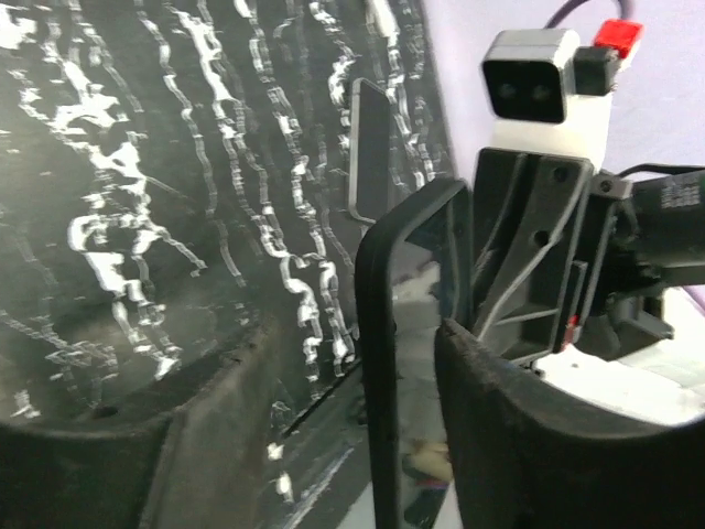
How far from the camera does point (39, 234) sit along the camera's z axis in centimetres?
25.9

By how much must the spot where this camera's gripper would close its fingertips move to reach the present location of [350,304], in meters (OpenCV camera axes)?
(-0.002, 0.022, 0.335)

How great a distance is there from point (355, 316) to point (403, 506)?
320 mm

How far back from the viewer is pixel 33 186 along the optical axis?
258mm

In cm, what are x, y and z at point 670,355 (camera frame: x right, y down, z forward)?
(23.7, 6.8, 34.5)

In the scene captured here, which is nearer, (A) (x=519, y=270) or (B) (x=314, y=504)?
(A) (x=519, y=270)

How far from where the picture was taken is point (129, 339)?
0.975ft

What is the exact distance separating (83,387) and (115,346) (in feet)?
0.093

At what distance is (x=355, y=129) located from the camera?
0.494m

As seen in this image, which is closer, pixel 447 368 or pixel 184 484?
pixel 184 484

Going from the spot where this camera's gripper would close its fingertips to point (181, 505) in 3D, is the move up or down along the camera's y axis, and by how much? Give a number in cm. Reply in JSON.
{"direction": "down", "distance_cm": 1.7}

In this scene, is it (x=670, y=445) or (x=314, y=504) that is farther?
(x=314, y=504)

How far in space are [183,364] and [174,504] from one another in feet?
0.904

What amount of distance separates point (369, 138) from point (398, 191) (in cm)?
7.8

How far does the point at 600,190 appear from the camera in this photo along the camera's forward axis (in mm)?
229

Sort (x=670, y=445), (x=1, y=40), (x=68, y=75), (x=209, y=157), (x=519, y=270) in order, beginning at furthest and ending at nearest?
(x=209, y=157) → (x=68, y=75) → (x=1, y=40) → (x=519, y=270) → (x=670, y=445)

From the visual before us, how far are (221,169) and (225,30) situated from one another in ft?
0.355

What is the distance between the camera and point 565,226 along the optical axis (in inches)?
9.02

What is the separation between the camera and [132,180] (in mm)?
303

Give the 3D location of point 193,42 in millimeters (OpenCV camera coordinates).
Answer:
(-114, -159, 343)

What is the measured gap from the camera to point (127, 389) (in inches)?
11.61

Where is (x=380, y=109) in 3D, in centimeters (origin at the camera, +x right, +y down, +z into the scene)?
(3.2, -17.4, 53.7)

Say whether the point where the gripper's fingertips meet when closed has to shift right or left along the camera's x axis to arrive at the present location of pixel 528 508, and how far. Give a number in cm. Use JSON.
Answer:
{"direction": "right", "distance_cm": 2.4}

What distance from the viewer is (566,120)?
0.777 feet

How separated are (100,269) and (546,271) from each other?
252mm

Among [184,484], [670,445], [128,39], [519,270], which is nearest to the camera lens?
[670,445]

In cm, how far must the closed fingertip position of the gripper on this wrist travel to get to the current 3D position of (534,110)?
16.1
